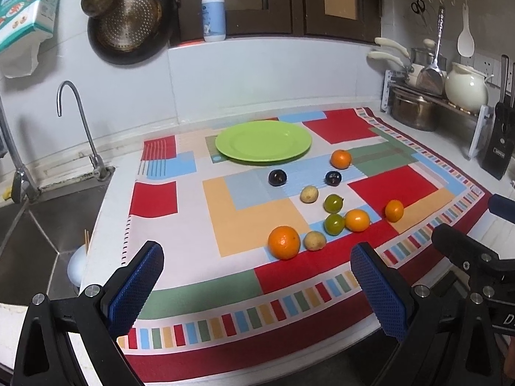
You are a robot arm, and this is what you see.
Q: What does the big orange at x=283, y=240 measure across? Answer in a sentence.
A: I'd say 3.8 cm.
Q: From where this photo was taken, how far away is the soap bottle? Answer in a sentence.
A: It's roughly 43.0 cm from the lens.
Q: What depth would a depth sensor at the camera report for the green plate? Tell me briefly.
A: Looks like 53.2 cm.
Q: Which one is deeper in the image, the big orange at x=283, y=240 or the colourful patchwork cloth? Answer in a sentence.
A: The big orange is the farther one.
